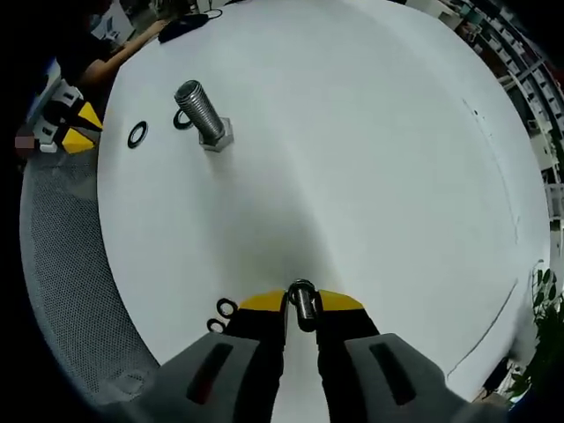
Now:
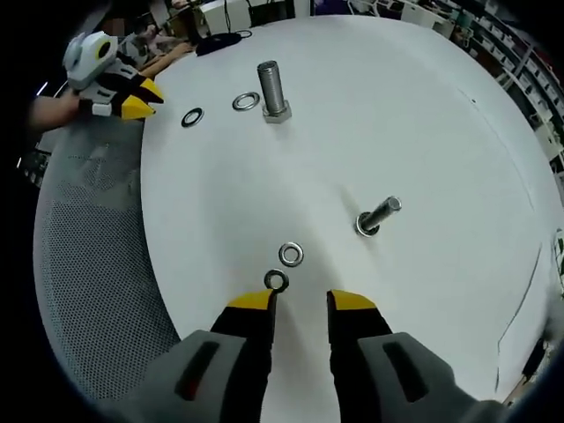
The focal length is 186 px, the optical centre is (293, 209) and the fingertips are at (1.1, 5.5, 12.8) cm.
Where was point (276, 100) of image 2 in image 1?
[210, 127]
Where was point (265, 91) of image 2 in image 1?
[193, 119]
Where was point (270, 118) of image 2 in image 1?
[205, 146]
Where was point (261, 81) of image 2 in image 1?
[185, 109]
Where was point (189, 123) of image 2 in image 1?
[135, 143]
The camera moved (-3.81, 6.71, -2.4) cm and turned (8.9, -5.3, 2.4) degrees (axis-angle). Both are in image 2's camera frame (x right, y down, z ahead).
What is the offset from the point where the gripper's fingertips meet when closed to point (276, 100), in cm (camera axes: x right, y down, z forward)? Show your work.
In image 1: (210, 127)
Lens distortion: too large to triangulate
Estimated depth ≈ 16.1 cm
Right of the camera ≈ -1.7 cm
Down from the camera ≈ -10.7 cm
From the fingertips = (right, down, depth) - fingertips = (-1.7, -10.7, 16.1) - (1.1, 5.5, 12.8) = (-2.8, -16.2, 3.3) cm
Is that point where the fingertips would close? no
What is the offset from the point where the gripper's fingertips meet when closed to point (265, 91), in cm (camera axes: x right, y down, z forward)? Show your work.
In image 1: (193, 119)
Lens distortion: too large to triangulate
Estimated depth ≈ 15.0 cm
Right of the camera ≈ -2.6 cm
Down from the camera ≈ -11.3 cm
From the fingertips = (right, down, depth) - fingertips = (-2.6, -11.3, 15.0) - (1.1, 5.5, 12.8) = (-3.7, -16.8, 2.2) cm
Is that point where the fingertips would close? no
